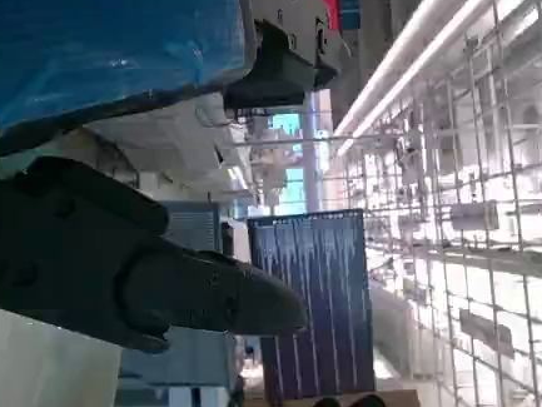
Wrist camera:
Q: depth from camera for the point at (213, 221)
Measure in metres.
A: Around 1.21 m.
Q: How far do you reckon the point at (43, 347) is from the point at (346, 241), in metres?
A: Around 1.26 m.
Q: What is the distance between the camera and the point at (346, 241), in metres?
A: Around 1.59 m.
Q: Estimate depth: the point at (217, 350). Measure in metres.
A: Around 1.32 m.
Q: I'd like to know how much farther the point at (207, 358) is than the point at (43, 347) from where the camera is. Measure in metres.
A: Around 0.91 m.
Q: Depth to the point at (213, 377), please. Measure in metres.
A: Around 1.31 m.
Q: Could you estimate how far the point at (179, 382) is from the camera, in metres?
A: Around 1.34 m.
Q: Distance, the point at (217, 350) to the point at (213, 221), in metres?
A: Around 0.37 m.
